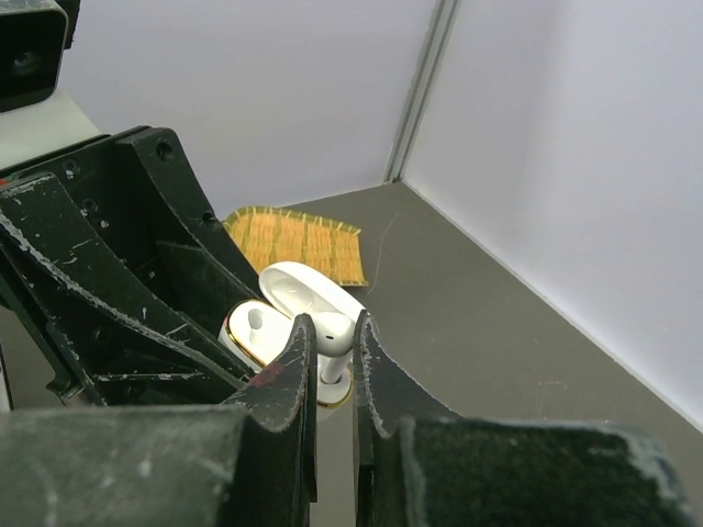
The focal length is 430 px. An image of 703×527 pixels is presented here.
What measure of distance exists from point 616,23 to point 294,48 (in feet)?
1.441

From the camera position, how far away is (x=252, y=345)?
0.503ft

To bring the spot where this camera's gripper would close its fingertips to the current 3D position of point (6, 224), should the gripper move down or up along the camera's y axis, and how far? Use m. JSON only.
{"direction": "up", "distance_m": 0.033}

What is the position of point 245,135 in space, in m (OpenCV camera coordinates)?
(-0.167, -0.208, 0.678)

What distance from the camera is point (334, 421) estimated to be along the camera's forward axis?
0.094 metres

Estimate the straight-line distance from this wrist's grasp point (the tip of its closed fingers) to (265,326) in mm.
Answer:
30

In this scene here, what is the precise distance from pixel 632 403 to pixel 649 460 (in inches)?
27.17

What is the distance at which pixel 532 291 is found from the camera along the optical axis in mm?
730

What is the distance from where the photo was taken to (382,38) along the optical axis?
0.711m

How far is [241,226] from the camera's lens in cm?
65.4

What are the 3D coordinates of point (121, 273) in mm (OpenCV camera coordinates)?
(-78, 2, 146)

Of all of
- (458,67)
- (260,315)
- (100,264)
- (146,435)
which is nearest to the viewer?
(146,435)

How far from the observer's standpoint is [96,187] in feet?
0.523

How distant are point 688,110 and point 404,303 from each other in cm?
43.4

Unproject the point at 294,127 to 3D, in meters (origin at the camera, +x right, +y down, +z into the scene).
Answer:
(-0.095, -0.235, 0.725)

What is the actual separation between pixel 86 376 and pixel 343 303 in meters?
0.100

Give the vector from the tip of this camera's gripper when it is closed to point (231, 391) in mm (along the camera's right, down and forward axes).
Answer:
(-39, 24, 5)

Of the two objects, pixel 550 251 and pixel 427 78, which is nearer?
pixel 550 251

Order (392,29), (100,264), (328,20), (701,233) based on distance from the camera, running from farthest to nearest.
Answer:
(392,29), (328,20), (701,233), (100,264)

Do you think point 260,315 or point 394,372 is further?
point 260,315

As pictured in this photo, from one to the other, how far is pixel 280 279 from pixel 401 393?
0.295 feet

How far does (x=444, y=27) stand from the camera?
74.9 cm

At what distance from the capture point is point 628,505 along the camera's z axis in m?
0.030

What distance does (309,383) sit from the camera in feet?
0.293

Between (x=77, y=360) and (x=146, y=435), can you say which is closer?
(x=146, y=435)

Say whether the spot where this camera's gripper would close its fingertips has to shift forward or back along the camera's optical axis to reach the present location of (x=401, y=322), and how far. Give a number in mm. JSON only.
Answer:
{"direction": "forward", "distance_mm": 462}

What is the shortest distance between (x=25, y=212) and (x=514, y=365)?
591 mm
